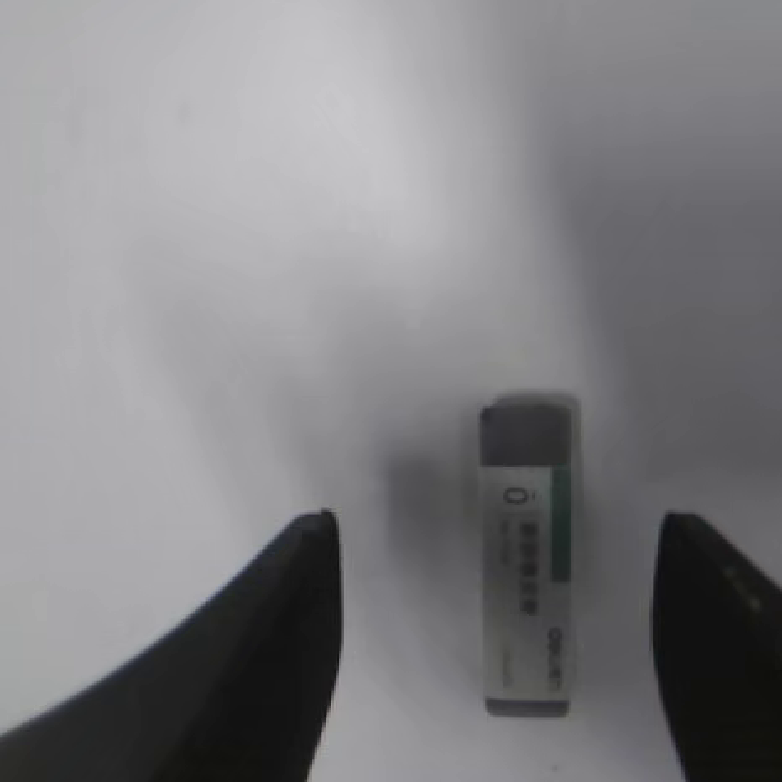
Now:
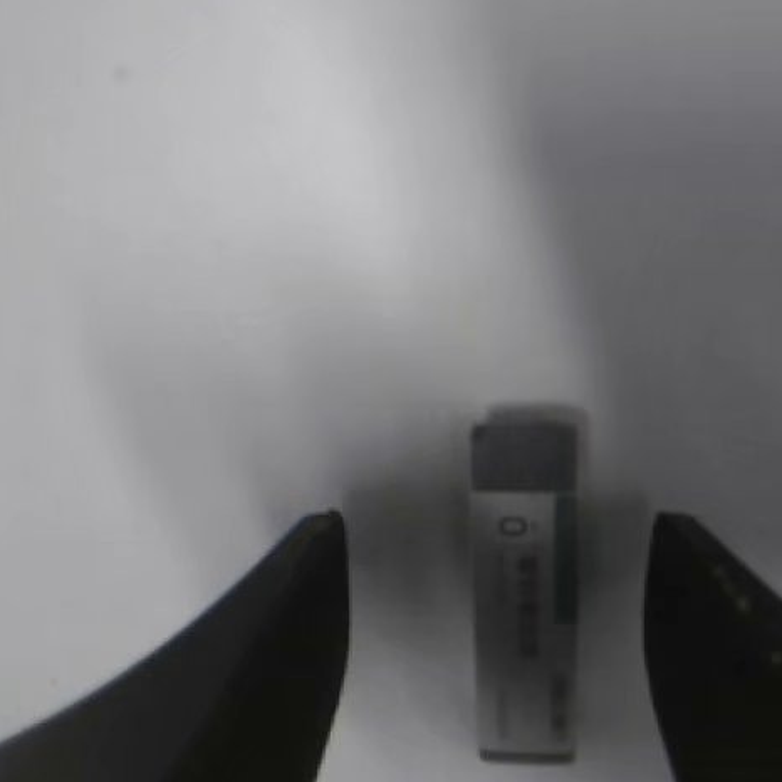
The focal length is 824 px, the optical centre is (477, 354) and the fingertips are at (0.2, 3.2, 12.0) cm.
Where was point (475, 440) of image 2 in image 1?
[484, 421]
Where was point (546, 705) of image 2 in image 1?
[544, 657]
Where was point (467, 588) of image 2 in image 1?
[476, 549]
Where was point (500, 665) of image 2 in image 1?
[504, 620]
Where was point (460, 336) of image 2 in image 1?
[472, 330]
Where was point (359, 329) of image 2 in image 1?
[386, 322]
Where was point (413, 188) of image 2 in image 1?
[438, 199]
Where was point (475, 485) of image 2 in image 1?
[483, 460]
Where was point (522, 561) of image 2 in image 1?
[523, 526]
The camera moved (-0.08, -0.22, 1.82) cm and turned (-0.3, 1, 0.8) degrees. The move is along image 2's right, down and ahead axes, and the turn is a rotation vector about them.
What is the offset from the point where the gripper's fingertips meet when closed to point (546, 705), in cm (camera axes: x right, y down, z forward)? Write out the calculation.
Match in image 1: (544, 657)
Lens distortion: small
Without the rotation = (544, 657) rotated by (0.3, -1, -0.8) degrees = (534, 651)
Disparity in y = 651 - 705 = -54 px
Pixels from centre = 651 - 354 = 297 px
Depth = (focal length · move down - pixels from centre · move ahead) / disparity = (824 · (-0.22) - 297 · 1.82) / (-54) = (-181.28 - 540.54) / (-54) = -721.82 / (-54) = 13.4 cm
Right of the camera = (x - centre x) · depth / focal length = (546 - 477) · 13.4 / 824 = 1.1 cm
Down from the camera = (y - centre y) · depth / focal length = (705 - 354) · 13.4 / 824 = 5.7 cm
Offset = (right, down, depth) - fingertips = (1.1, 5.7, 13.4) - (0.2, 3.2, 12.0) = (0.9, 2.5, 1.4) cm
Between the fingers? no
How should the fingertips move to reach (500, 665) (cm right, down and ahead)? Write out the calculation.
Match in image 1: (504, 620)
Lens distortion: small
Without the rotation = (504, 620) rotated by (0.3, -1, -0.8) degrees = (493, 615)
Disparity in y = 615 - 665 = -50 px
Pixels from centre = 615 - 354 = 261 px
Depth = (focal length · move down - pixels from centre · move ahead) / disparity = (824 · (-0.22) - 261 · 1.82) / (-50) = (-181.28 - 475.02) / (-50) = -656.3 / (-50) = 13.1 cm
Right of the camera = (x - centre x) · depth / focal length = (500 - 477) · 13.1 / 824 = 0.4 cm
Down from the camera = (y - centre y) · depth / focal length = (665 - 354) · 13.1 / 824 = 4.9 cm
Offset = (right, down, depth) - fingertips = (0.4, 4.9, 13.1) - (0.2, 3.2, 12.0) = (0.2, 1.7, 1.1) cm
Between the fingers? no
